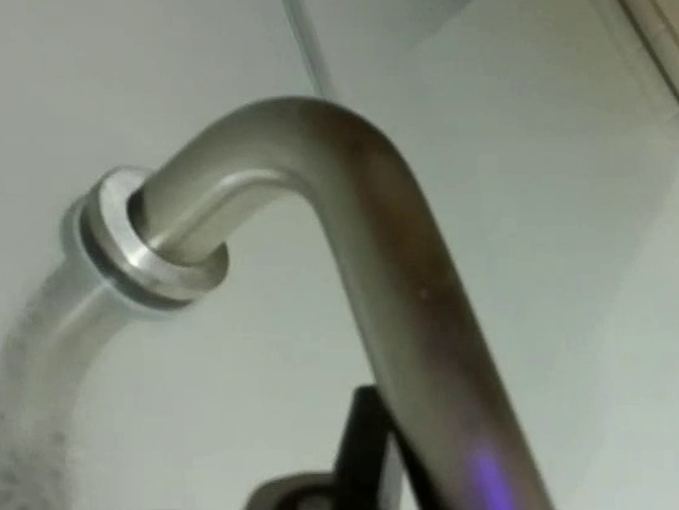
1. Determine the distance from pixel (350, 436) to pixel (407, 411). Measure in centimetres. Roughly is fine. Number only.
1
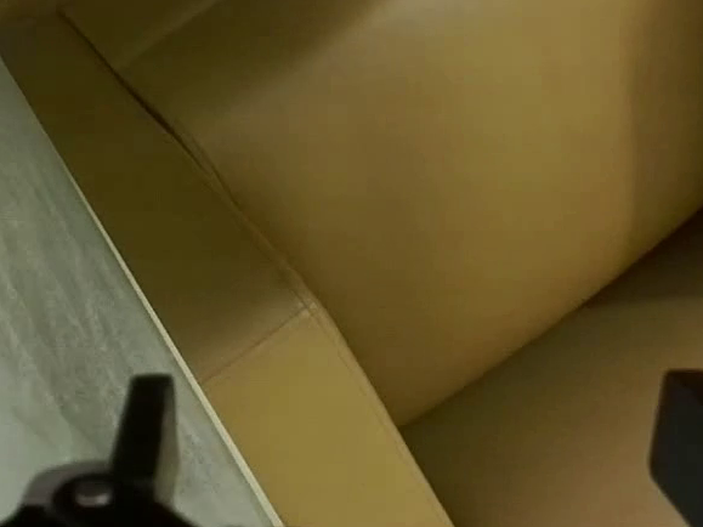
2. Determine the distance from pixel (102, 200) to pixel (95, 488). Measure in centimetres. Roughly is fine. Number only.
51
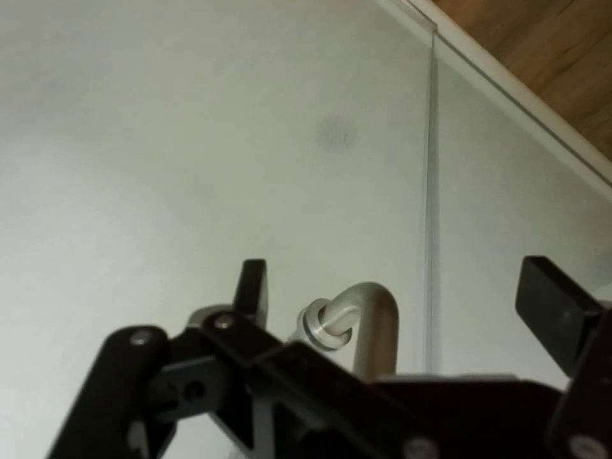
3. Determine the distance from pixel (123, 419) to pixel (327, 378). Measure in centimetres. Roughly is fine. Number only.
4
